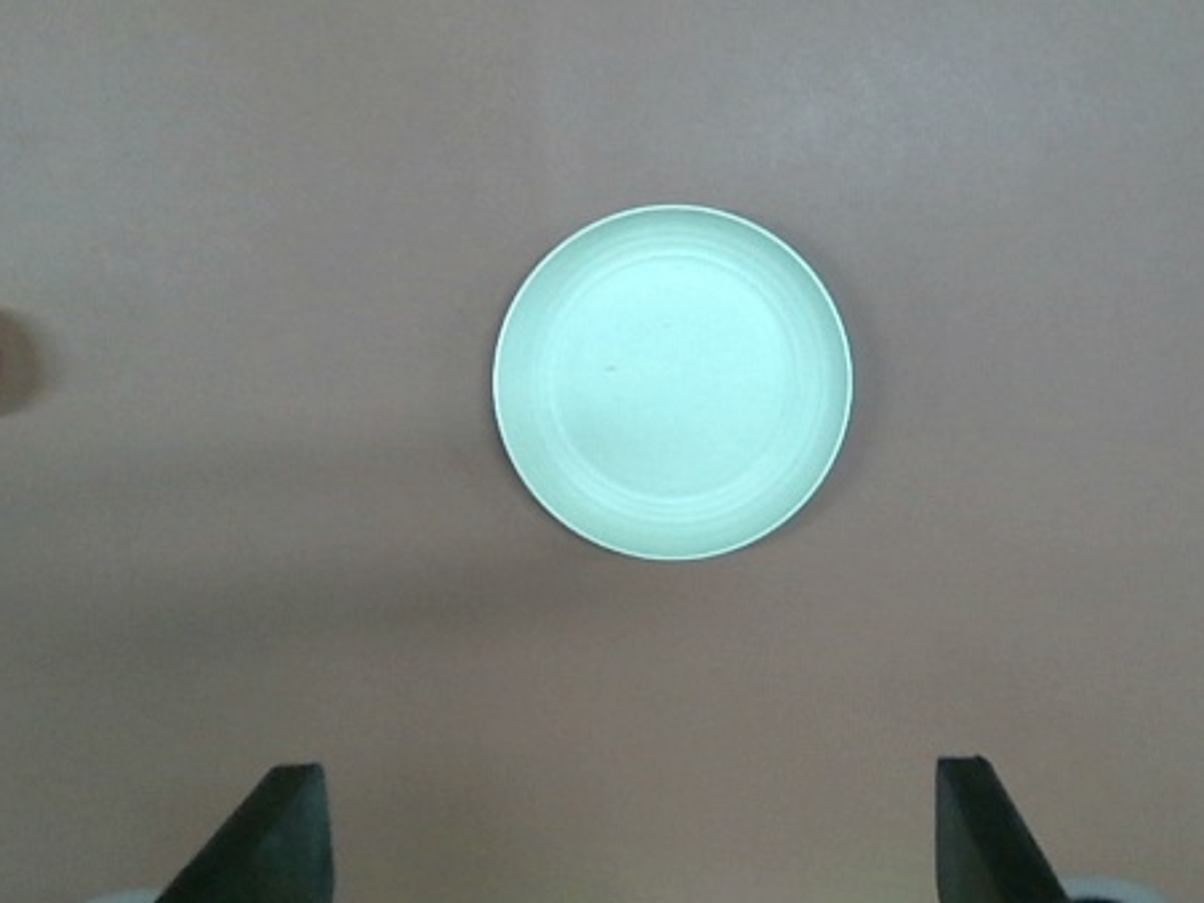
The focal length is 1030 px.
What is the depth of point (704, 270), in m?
0.656
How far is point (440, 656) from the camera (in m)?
0.697
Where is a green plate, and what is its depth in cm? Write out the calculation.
Position in the image: (675, 347)
Endpoints: (494, 382), (851, 382)
Span in pixels = 851 - 494 = 357 px
Real span: about 22.6 cm
Distance = focal length * real span / span in pixels = 1030 * 22.6 / 357 = 65.2 cm
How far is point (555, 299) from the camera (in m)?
0.653
